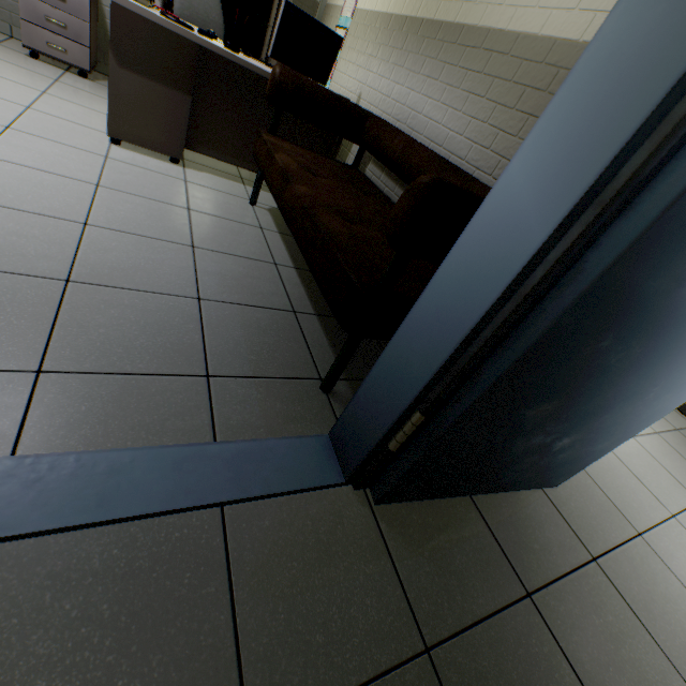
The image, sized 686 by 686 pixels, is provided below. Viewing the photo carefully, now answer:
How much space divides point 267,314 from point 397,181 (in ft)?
4.89

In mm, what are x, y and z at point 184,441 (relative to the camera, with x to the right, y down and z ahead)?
(-509, 316, 1104)

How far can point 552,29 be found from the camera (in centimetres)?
161

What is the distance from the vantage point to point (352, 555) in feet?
3.47

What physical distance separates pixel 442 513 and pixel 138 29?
327cm

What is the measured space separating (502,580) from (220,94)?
339 cm

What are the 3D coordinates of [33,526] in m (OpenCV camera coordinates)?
(-0.70, 0.42, 0.78)

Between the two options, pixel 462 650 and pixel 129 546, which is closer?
pixel 129 546

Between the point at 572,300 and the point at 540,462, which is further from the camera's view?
the point at 540,462

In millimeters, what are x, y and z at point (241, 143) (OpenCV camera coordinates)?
(-843, -1663, 2854)

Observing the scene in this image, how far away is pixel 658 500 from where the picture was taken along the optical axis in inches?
81.4

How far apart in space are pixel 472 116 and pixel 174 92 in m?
2.07

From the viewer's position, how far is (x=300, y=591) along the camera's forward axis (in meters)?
0.93

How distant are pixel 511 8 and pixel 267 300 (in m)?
2.02

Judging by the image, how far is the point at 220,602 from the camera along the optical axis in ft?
2.76

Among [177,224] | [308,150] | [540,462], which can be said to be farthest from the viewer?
[308,150]

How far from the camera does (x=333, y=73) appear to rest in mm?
3545

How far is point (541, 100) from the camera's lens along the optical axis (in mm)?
1632

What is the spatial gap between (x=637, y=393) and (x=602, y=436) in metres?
0.30

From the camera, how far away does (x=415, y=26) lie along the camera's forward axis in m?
2.48

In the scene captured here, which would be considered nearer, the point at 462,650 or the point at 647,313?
the point at 647,313

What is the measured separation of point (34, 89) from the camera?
2713 millimetres

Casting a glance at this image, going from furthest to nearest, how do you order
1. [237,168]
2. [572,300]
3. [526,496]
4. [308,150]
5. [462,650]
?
[237,168], [308,150], [526,496], [462,650], [572,300]
